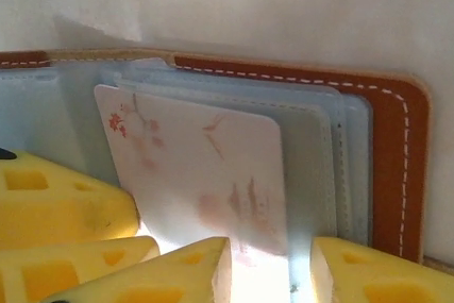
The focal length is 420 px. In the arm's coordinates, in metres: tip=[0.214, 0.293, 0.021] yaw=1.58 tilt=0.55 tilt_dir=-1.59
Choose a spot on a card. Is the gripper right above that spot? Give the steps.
Card: at (199, 167)
Spot straight below the gripper: (282, 245)
Error right in the picture ≈ -0.023 m
Error up in the picture ≈ 0.014 m
Picture right, in the arm's axes = (cos(yaw), sin(yaw)) = (cos(1.58), sin(1.58)) = (-0.009, 1.000)
Picture up, in the arm's axes = (-sin(yaw), cos(yaw)) = (-1.000, -0.009)
Move = error right × picture right + error up × picture up = -0.023 × (-0.009, 1.000) + 0.014 × (-1.000, -0.009) = (-0.014, -0.023) m
Target = tip + move = (0.214, 0.293) + (-0.014, -0.023) = (0.200, 0.270) m
Length of the move = √((-0.014)² + (-0.023)²) = 0.027 m
Lined up (within 0.02 m)? 0.027 ≥ 0.02, so no
